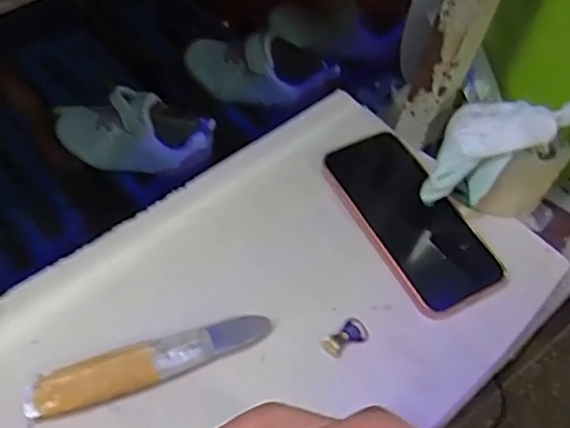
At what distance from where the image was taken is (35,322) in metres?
0.440

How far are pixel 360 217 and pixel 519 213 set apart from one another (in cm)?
14.2

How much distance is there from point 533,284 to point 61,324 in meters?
0.361

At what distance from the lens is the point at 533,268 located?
1.678 ft

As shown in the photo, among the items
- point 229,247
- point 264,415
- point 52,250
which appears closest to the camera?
point 264,415

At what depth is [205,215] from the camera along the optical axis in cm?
50.1

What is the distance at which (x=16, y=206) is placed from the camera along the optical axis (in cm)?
57.1

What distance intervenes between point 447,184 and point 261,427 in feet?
0.876

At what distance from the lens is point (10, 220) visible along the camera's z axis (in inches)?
21.99

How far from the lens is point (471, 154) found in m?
0.480

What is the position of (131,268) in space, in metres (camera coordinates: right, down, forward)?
(-0.117, 0.041, 0.469)

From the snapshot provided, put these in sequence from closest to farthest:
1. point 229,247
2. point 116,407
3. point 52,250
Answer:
point 116,407, point 229,247, point 52,250

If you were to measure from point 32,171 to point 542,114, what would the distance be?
1.542ft

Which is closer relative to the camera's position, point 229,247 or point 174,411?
point 174,411

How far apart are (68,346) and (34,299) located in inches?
1.85

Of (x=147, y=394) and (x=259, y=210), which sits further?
(x=259, y=210)

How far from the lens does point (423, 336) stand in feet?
1.556

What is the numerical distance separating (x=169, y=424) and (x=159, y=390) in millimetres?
23

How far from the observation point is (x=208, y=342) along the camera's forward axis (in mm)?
433

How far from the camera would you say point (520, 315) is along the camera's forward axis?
49.6 centimetres

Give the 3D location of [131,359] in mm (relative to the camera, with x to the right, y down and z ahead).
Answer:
(-101, 95, 411)

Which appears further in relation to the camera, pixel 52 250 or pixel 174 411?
pixel 52 250

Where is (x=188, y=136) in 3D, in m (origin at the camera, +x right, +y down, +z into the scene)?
(-0.092, -0.074, 0.574)
